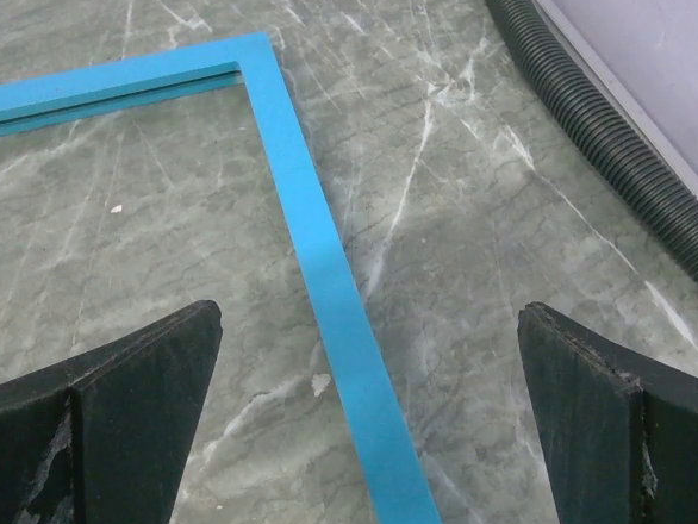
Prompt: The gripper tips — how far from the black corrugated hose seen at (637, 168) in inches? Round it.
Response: 7 inches away.

